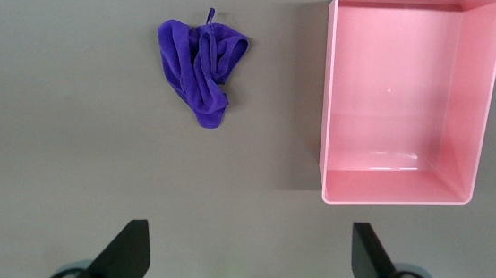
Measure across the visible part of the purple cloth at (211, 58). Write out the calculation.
True span ≈ 14.5 cm
Opposite edges: (173, 87), (243, 35)
Apparent span = √((243 − 173)² + (87 − 35)²) = 87 px
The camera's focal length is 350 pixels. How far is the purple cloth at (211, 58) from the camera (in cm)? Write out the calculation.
Depth = focal length × true span / apparent span = 350 × 14.5 / 87 = 58.3 cm
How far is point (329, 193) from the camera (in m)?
0.56
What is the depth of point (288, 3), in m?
0.56
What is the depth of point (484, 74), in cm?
51.1
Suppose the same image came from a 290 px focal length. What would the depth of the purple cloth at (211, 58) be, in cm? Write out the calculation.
Depth = focal length × true span / apparent span = 290 × 14.5 / 87 = 48.3 cm
